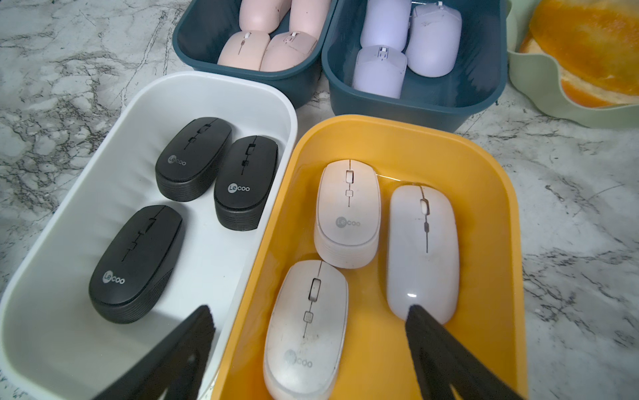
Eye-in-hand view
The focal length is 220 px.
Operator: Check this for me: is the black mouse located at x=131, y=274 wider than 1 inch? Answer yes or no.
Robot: Yes.
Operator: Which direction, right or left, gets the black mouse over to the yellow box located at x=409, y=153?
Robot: right
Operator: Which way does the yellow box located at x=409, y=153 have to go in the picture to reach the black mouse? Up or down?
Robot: down
